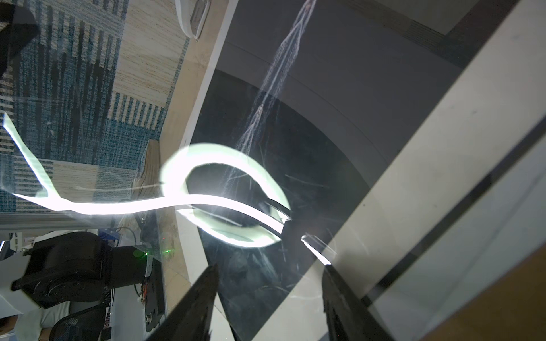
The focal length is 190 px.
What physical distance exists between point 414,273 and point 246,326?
5.00 inches

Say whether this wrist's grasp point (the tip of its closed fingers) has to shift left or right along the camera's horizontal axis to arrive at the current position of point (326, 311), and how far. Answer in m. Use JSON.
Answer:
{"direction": "right", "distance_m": 0.027}

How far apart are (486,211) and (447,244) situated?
16mm

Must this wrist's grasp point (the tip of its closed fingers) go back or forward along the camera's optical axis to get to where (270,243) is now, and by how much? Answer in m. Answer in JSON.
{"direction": "forward", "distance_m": 0.043}

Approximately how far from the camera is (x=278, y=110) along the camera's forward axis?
143 mm

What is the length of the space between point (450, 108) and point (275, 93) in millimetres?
104

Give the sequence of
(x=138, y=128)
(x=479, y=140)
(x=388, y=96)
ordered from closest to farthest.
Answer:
(x=479, y=140)
(x=388, y=96)
(x=138, y=128)

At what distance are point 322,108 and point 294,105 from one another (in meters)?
0.023

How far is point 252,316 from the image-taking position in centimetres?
14.3

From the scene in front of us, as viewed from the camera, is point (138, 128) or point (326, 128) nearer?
point (326, 128)

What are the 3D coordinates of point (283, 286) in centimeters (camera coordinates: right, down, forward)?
(0.9, 7.2, 12.5)

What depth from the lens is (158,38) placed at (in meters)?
0.422

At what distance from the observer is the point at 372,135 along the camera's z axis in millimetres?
94

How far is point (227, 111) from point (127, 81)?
398 millimetres

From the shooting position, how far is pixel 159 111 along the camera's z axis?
20.26 inches

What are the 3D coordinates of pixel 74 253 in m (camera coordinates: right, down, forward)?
(-0.286, 0.117, 0.280)

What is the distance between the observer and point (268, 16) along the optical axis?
0.170 m

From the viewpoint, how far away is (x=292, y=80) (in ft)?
0.447

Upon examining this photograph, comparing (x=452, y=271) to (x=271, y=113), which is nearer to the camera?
(x=452, y=271)

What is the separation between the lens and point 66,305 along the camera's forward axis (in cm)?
26.9

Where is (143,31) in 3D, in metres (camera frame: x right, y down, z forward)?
(-0.267, -0.272, 0.405)

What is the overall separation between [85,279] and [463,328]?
39.9 centimetres

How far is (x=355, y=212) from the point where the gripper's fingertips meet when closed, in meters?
0.053

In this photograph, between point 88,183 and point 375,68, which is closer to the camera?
point 375,68

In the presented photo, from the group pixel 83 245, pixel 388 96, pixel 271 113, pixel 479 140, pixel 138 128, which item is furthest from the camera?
pixel 138 128

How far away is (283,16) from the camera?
0.503 ft

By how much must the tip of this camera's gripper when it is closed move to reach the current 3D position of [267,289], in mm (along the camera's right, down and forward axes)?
(-1, 29, 41)
